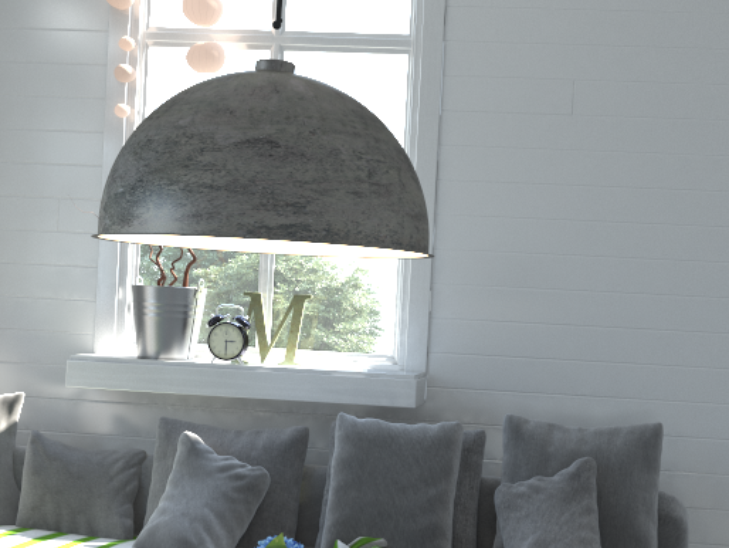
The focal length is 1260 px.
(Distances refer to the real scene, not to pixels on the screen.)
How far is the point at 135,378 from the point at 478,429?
57.2 inches

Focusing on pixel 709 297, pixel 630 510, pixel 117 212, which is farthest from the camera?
pixel 709 297

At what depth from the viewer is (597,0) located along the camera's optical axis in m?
5.31

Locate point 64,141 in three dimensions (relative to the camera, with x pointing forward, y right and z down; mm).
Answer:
(5712, -1318, -581)

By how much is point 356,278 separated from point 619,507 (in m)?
1.57

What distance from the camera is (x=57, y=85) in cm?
572

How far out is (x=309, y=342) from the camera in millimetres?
5553

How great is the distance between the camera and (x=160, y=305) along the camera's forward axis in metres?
5.33

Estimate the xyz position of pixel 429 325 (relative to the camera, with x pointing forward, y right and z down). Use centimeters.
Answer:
(539, 28, 22)

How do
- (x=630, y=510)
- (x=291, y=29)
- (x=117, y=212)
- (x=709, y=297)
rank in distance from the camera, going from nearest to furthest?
1. (x=117, y=212)
2. (x=630, y=510)
3. (x=709, y=297)
4. (x=291, y=29)

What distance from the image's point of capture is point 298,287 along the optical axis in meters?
5.57

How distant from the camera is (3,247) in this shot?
226 inches

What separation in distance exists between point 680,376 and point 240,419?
1.91 m

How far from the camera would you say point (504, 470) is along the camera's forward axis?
16.0ft

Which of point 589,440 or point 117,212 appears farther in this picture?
point 589,440

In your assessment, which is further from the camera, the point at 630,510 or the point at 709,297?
the point at 709,297

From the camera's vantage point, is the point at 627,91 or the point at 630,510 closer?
the point at 630,510

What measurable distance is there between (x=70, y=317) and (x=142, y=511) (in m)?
1.02

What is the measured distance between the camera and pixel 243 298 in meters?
5.61

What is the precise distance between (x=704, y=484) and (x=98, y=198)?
9.54 feet

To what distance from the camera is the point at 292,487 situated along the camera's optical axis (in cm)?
499

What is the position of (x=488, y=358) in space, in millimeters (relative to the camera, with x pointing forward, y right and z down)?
(5341, 530, 361)

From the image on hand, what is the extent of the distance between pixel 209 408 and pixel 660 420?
6.41 feet
